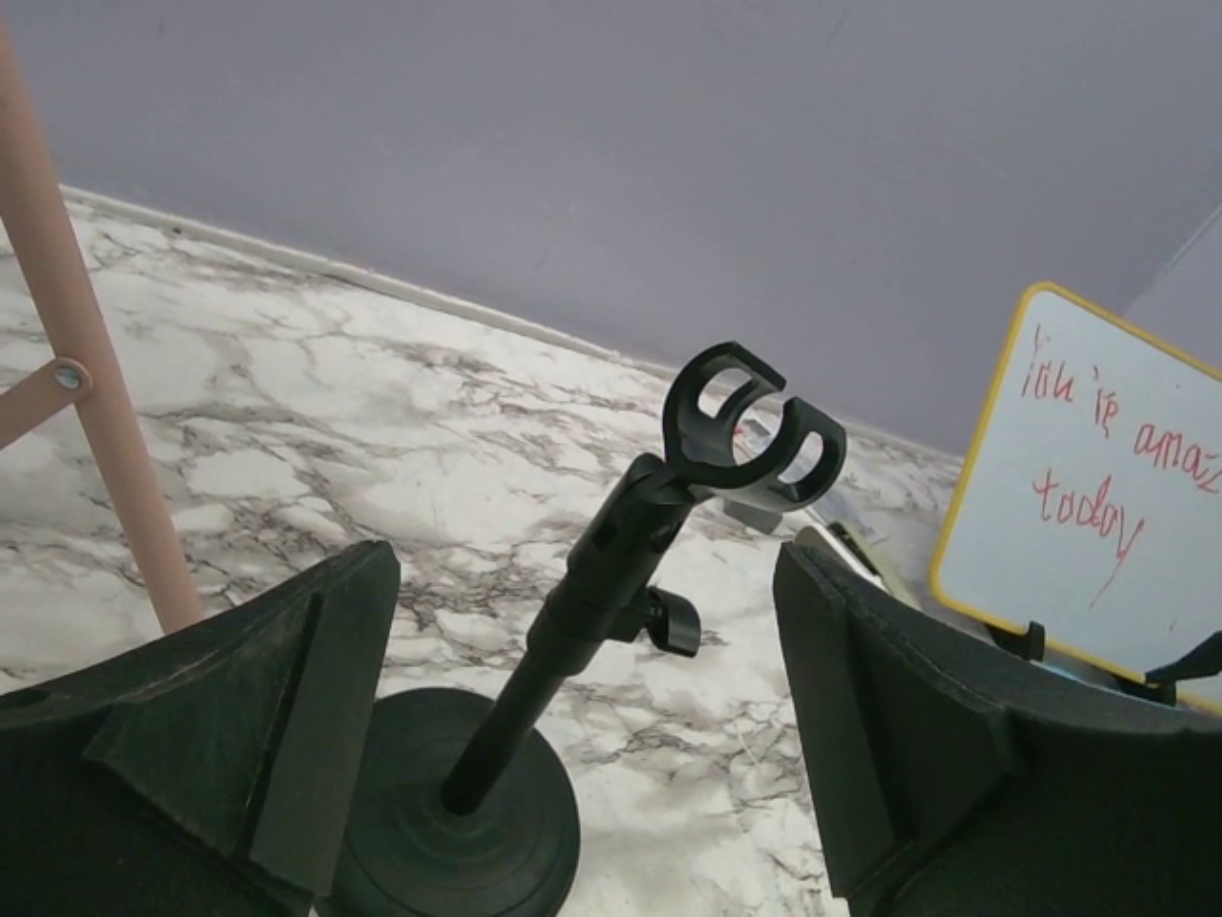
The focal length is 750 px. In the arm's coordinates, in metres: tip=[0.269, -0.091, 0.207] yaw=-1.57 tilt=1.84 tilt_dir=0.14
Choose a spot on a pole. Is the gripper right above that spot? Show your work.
Pole: pixel (631, 518)
Where the gripper would land: below the picture
Error right in the picture ≈ 0.019 m
Error up in the picture ≈ 0.046 m
Picture right, in the arm's axes = (cos(yaw), sin(yaw)) = (cos(-1.57), sin(-1.57)) = (0.001, -1.000)
Picture up, in the arm's axes = (-sin(yaw), cos(yaw)) = (1.000, 0.001)
Move = error right × picture right + error up × picture up = 0.019 × (0.001, -1.000) + 0.046 × (1.000, 0.001) = (0.046, -0.019) m
Goal = tip + move = (0.269, -0.091) + (0.046, -0.019) = (0.315, -0.110) m
Distance to move = √(0.046² + (-0.019)²) = 0.050 m
Lined up (within 0.02 m)? 0.050 ≥ 0.02, so no
